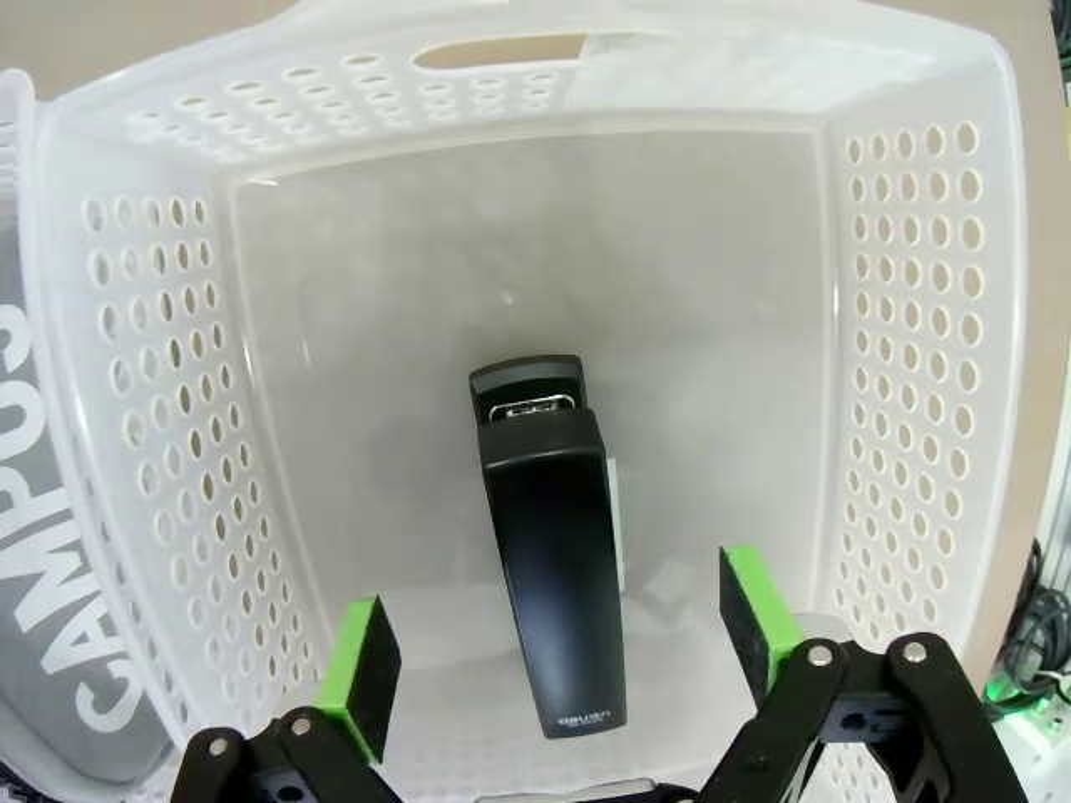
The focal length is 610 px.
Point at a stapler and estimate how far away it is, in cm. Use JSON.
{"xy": [554, 562], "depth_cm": 13.8}
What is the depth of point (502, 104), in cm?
14.0
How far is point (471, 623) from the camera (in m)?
0.201
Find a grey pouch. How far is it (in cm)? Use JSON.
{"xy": [42, 569], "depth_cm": 14.4}
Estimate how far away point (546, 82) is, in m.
0.128
